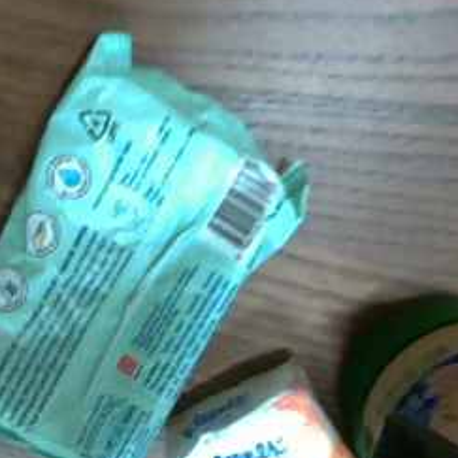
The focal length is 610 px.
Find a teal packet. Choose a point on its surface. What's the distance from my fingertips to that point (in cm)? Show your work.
Where the fingertips would meet: pixel (142, 440), depth ≈ 9.5 cm
Teal packet: pixel (157, 210), depth ≈ 17.7 cm
Ahead = object depth - fingertip depth = 17.7 - 9.5 = 8.2 cm
Right of the fingertips ≈ 0.3 cm
Down from the fingertips ≈ -3.8 cm
Total distance = √(ahead² + right² + down²) = √(8.2² + 0.3² + (-3.8)²) = 9.0 cm
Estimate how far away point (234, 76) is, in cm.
18.8
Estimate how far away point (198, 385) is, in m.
0.21
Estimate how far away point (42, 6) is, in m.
0.18
